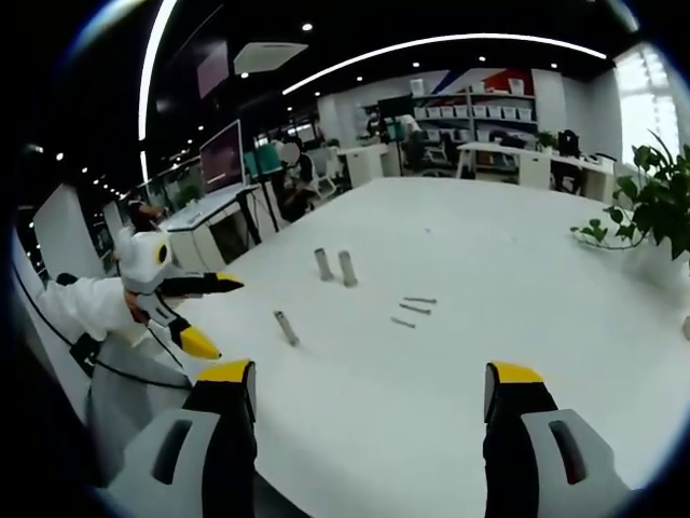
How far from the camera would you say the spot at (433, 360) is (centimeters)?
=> 25.7 centimeters
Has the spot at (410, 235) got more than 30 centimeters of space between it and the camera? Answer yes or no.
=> Yes
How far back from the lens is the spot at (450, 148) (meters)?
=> 3.922 meters
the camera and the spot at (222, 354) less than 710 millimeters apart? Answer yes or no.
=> Yes
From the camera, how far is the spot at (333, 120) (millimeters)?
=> 5117 millimeters
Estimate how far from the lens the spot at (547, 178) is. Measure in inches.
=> 73.6 inches
